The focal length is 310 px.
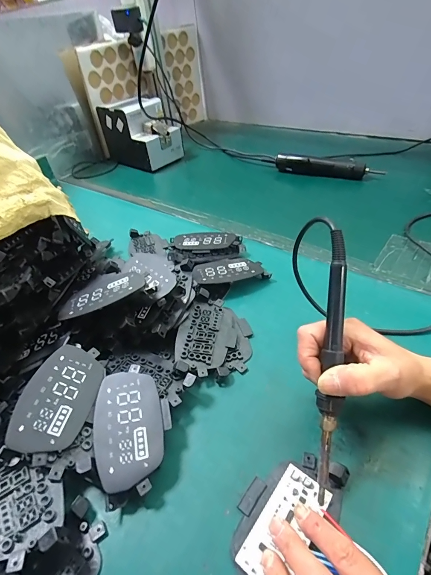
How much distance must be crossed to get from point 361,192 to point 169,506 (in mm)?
678

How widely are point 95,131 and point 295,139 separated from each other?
0.588 meters

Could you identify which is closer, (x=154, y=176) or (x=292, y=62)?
(x=154, y=176)

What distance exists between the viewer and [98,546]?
247mm

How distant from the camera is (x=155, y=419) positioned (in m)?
0.291

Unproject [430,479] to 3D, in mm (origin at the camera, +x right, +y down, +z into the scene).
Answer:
(178, 159, 257)

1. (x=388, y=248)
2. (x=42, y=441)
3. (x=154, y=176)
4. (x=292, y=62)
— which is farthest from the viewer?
(x=292, y=62)

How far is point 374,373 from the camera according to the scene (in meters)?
0.228

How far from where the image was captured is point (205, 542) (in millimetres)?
242

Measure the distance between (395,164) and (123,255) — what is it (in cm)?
63.2

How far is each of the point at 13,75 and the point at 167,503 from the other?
1200 mm

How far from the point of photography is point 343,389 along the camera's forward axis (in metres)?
0.227

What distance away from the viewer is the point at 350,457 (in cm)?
27.6

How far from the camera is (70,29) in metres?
0.814

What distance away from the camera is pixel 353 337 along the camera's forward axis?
0.821 ft

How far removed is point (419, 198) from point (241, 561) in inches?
26.67

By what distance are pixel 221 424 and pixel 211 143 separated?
0.845 meters

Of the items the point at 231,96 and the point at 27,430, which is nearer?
the point at 27,430

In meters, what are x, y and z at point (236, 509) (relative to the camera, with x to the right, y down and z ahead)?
(0.017, 0.183, 0.256)

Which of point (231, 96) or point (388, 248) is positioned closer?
point (388, 248)

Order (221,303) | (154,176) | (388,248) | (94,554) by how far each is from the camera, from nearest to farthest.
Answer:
(94,554), (221,303), (388,248), (154,176)

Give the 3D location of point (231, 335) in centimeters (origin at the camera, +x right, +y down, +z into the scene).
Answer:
(2.0, 5.8, 38.0)

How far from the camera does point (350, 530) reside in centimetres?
24.0
